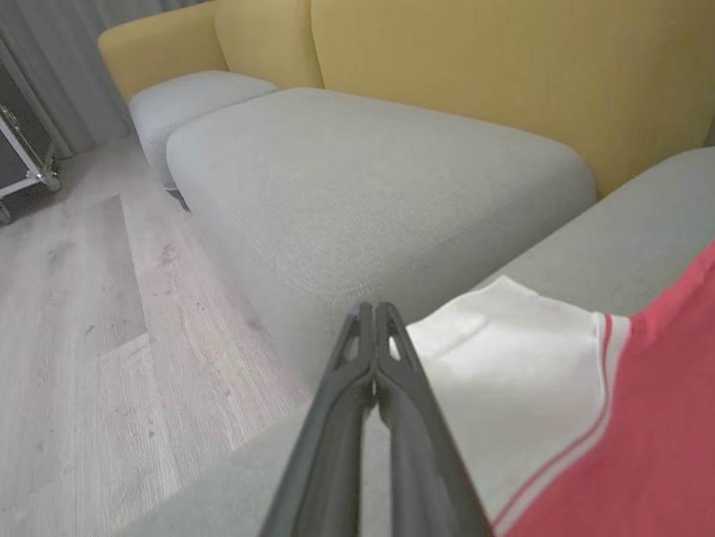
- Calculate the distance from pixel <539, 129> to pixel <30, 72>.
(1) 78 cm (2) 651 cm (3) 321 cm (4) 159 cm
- 3
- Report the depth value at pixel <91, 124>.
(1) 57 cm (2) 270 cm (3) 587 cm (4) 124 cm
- 2
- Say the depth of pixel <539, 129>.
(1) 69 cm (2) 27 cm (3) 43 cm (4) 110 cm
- 1
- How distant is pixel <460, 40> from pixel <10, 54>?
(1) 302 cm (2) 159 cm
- 1
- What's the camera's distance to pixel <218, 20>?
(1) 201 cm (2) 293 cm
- 1
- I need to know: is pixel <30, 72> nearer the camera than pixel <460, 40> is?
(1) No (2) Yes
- 1
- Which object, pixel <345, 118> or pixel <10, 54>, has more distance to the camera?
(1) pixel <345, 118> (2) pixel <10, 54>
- 2
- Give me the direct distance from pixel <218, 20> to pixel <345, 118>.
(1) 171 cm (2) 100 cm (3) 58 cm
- 1
